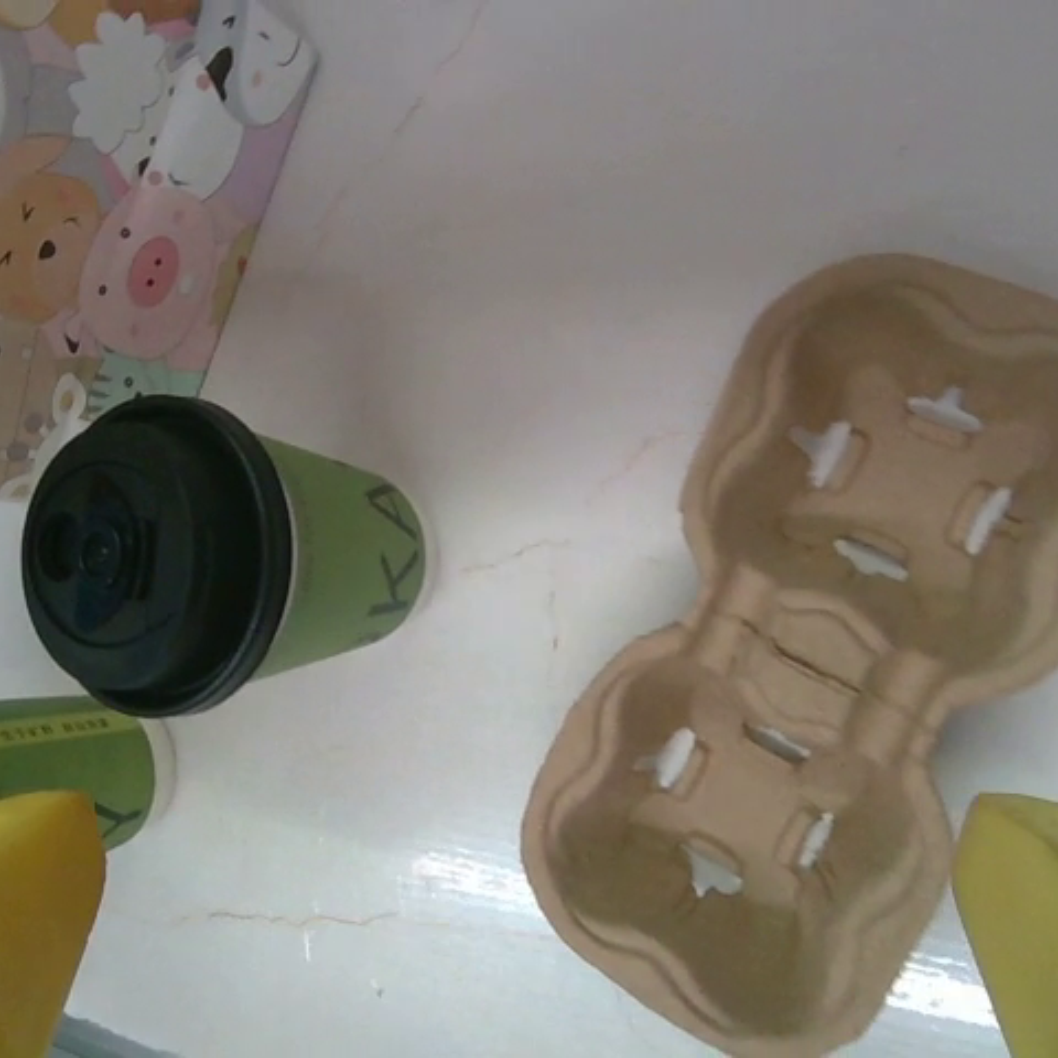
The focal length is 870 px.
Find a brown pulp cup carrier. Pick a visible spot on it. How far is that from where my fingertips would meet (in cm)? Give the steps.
Where the fingertips would meet: at (528, 839), depth ≈ 9.4 cm
Brown pulp cup carrier: at (929, 479), depth ≈ 25.2 cm
Ahead = object depth - fingertip depth = 25.2 - 9.4 = 15.8 cm
Right of the fingertips ≈ 12.0 cm
Down from the fingertips ≈ -4.8 cm
Total distance = √(ahead² + right² + down²) = √(15.8² + 12.0² + (-4.8)²) = 20.4 cm
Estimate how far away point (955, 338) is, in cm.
21.6
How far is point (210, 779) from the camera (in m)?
0.37
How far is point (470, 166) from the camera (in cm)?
32.5
